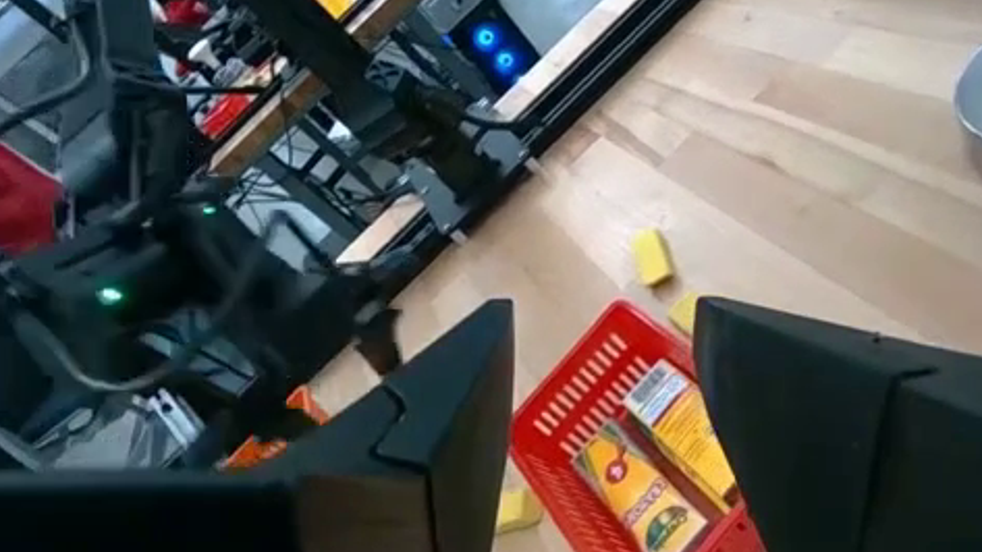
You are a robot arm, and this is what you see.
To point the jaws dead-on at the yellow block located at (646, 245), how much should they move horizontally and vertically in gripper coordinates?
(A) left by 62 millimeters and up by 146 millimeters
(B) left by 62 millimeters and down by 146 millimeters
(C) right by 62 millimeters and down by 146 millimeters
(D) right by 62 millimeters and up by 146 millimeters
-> C
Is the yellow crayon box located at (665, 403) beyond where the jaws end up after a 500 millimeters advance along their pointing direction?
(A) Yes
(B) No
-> B
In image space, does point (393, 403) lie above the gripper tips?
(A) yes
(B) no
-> B
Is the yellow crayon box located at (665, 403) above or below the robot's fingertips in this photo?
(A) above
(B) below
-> B
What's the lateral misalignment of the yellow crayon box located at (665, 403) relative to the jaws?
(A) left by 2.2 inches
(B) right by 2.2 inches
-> B
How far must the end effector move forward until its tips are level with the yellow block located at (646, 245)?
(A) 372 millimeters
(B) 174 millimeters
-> A
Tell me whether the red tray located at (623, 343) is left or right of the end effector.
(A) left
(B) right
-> B
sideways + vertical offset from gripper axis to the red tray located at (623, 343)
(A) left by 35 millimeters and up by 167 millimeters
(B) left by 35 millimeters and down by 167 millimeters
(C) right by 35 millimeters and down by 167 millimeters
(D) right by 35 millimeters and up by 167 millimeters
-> C
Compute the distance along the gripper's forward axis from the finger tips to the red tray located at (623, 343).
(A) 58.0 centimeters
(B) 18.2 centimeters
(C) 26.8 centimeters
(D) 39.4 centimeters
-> C
